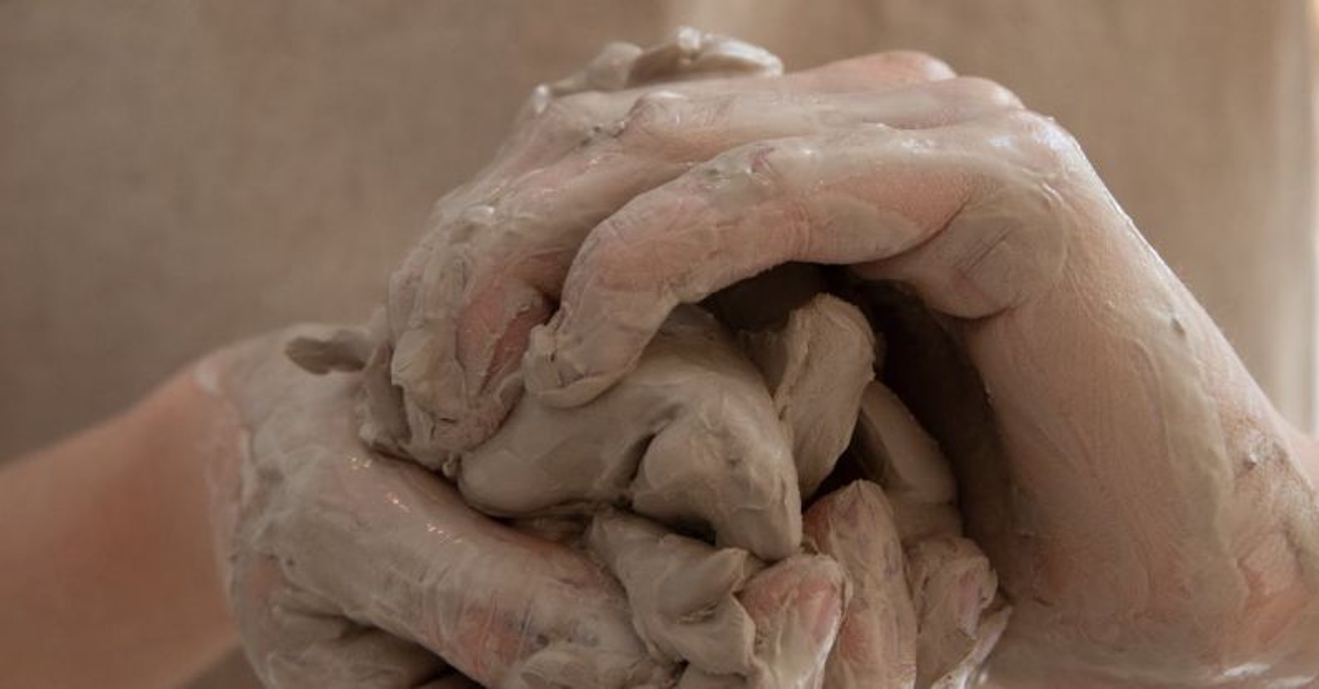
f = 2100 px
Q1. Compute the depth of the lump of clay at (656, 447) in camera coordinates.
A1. Depth: 32.8 centimeters.

